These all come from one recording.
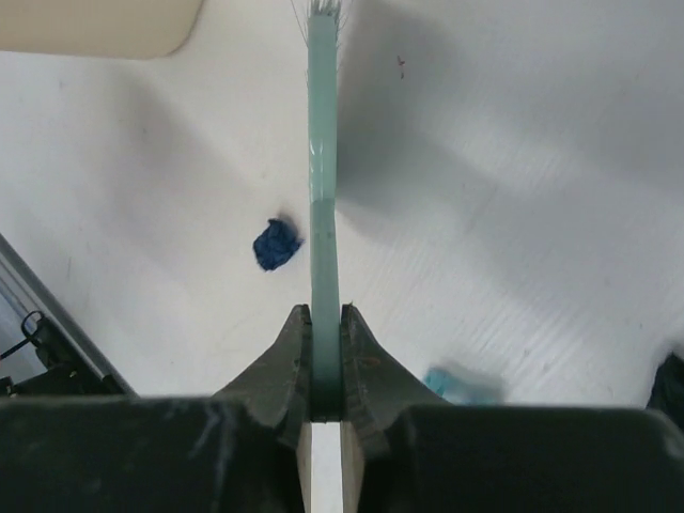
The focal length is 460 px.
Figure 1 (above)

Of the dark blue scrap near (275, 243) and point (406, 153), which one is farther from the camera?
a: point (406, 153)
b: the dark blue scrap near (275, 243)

b

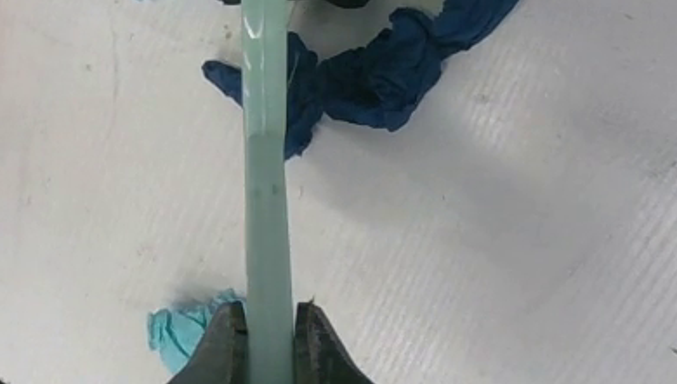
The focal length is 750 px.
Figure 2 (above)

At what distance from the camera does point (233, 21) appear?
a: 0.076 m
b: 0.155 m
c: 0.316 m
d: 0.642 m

c

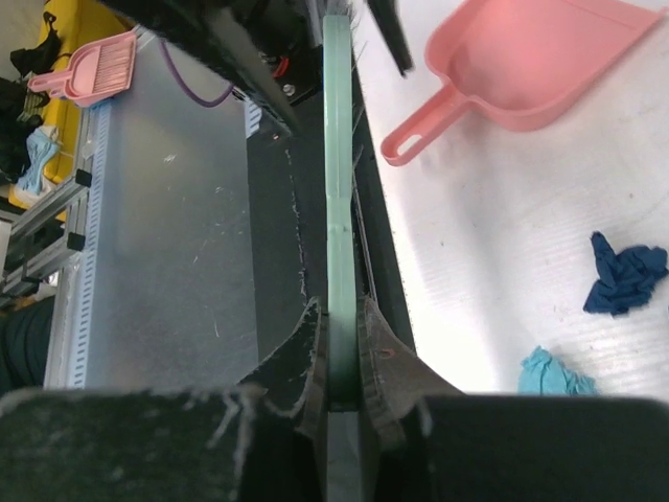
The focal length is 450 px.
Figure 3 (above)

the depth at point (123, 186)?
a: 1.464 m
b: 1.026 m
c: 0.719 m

c

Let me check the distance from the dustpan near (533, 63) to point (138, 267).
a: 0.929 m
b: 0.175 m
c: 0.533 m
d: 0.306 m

c

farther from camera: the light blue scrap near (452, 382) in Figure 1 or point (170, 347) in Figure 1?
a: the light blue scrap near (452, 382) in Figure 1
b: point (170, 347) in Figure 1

b

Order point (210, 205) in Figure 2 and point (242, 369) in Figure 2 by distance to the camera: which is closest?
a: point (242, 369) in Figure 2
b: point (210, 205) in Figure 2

a

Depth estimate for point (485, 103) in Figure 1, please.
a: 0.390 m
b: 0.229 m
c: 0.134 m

b

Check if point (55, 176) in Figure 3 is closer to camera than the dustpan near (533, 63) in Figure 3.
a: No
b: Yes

a

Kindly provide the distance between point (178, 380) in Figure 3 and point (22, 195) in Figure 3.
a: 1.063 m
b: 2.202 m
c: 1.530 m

b

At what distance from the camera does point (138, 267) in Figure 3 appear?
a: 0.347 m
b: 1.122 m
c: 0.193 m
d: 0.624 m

d

